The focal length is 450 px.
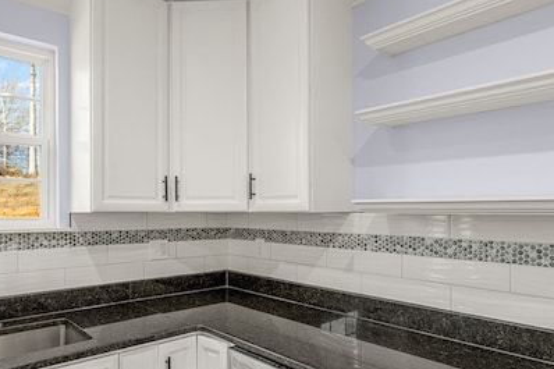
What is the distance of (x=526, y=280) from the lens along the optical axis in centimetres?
154

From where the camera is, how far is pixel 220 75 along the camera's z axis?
2214mm

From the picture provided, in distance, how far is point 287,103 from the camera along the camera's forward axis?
202 cm

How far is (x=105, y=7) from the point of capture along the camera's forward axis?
2000 mm

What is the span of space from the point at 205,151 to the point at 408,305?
1.17 m

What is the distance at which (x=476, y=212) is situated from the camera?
1.49 m

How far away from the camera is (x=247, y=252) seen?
8.52 feet

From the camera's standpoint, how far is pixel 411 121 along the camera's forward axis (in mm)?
1833

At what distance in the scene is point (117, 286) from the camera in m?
2.23

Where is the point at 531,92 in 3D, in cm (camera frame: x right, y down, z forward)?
(76, -27, 142)

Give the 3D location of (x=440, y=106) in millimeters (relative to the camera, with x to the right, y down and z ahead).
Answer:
(569, -270, 1620)

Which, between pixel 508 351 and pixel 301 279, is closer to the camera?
pixel 508 351

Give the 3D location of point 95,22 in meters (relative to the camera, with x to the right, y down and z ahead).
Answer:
(-0.80, -0.71, 1.97)

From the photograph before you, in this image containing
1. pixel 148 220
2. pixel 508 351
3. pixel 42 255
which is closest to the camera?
pixel 508 351

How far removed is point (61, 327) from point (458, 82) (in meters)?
1.91

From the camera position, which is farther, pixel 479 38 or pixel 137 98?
pixel 137 98

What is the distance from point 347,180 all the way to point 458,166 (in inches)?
19.3

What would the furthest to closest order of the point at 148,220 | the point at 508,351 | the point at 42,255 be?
the point at 148,220, the point at 42,255, the point at 508,351

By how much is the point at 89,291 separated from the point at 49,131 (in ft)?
2.66

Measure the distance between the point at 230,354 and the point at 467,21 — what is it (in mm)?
1485

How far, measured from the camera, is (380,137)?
2001mm

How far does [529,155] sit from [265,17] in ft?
4.18
